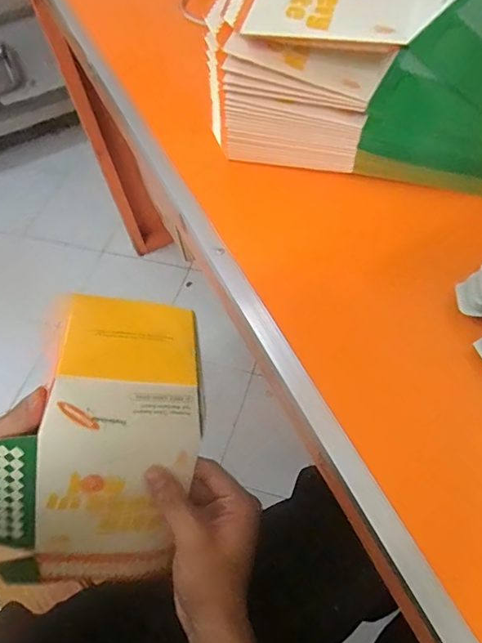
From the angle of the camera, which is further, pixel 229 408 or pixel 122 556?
pixel 229 408

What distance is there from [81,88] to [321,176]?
3.139ft

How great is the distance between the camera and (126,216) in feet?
4.791

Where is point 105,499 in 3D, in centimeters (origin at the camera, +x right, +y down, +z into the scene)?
(-9.9, 13.1, 34.6)

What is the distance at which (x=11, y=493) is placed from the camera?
33.5 cm

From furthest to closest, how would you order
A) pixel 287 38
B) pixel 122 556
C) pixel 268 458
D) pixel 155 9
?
pixel 155 9 → pixel 268 458 → pixel 122 556 → pixel 287 38

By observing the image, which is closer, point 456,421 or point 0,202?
point 456,421

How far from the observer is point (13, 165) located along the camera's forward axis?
1.954m

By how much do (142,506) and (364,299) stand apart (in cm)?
23.4

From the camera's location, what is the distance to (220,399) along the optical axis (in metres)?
1.279

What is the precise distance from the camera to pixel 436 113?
1.092 ft

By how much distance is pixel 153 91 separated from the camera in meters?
1.812

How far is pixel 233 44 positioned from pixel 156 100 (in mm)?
1643

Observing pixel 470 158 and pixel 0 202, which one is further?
pixel 0 202

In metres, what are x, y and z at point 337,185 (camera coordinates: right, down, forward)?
(0.080, -0.111, 0.399)

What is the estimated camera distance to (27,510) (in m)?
0.342

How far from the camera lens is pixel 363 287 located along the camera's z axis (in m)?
0.378

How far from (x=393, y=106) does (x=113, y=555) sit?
392mm

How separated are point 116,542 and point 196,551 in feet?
0.263

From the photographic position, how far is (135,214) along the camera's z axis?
1.443 m

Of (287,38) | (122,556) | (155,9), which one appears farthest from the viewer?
(155,9)

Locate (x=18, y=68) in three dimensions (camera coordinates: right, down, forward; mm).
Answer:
(-824, -934, 1921)

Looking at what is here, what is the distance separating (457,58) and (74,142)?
76.15 inches
